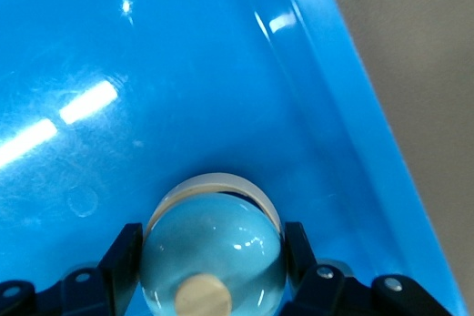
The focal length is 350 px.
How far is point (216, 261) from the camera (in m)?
0.122
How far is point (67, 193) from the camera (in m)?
0.168
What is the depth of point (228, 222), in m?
0.128
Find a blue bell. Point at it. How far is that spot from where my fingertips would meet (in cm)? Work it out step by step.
Where the fingertips would meet: pixel (212, 237), depth ≈ 16.4 cm
Blue bell: pixel (216, 239), depth ≈ 12.5 cm
Ahead = object depth - fingertip depth = 12.5 - 16.4 = -3.9 cm
Right of the fingertips ≈ 0.4 cm
Down from the fingertips ≈ -1.4 cm
Straight-line distance = sqrt(ahead^2 + right^2 + down^2) = sqrt((-3.9)^2 + 0.4^2 + (-1.4)^2) = 4.2 cm
